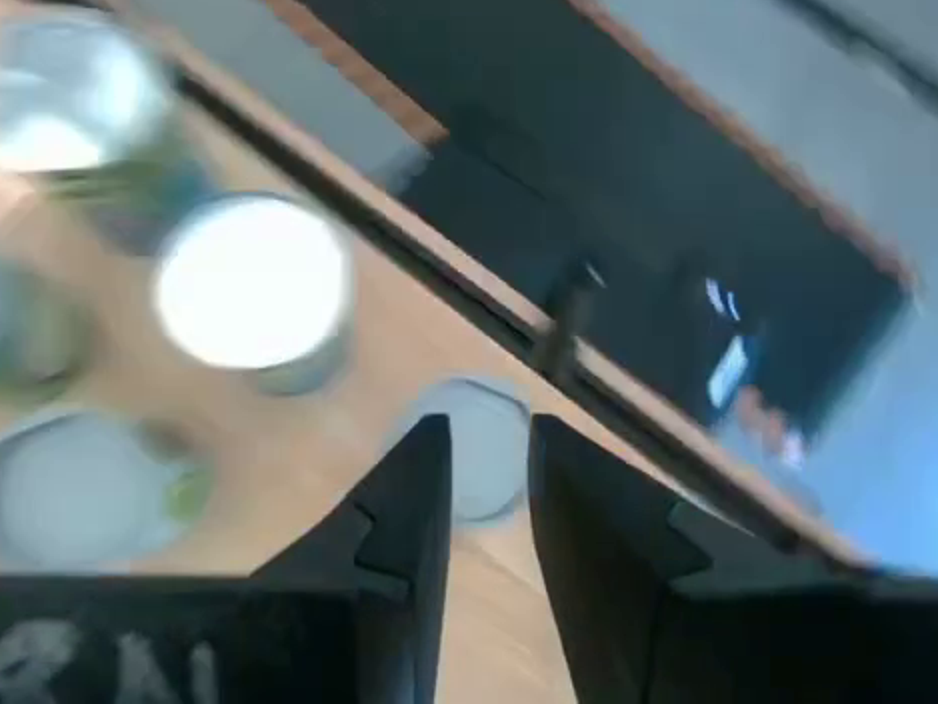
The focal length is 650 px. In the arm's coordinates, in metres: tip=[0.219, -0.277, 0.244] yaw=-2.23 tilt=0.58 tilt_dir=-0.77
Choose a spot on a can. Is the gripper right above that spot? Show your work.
Can: at (469, 475)
Going straight down, the gripper lands at: (403, 475)
Error right in the picture ≈ 0.023 m
Error up in the picture ≈ -0.001 m
Picture right, in the arm's axes = (cos(yaw), sin(yaw)) = (cos(-2.23), sin(-2.23)) = (-0.612, -0.790)
Picture up, in the arm's axes = (-sin(yaw), cos(yaw)) = (0.790, -0.612)
Move = error right × picture right + error up × picture up = 0.023 × (-0.612, -0.790) + (-0.001) × (0.790, -0.612) = (-0.015, -0.018) m
Goal = tip + move = (0.219, -0.277) + (-0.015, -0.018) = (0.204, -0.295) m
Length of the move = √((-0.015)² + (-0.018)²) = 0.023 m
Lined up (within 0.02 m)? 0.023 ≥ 0.02, so no
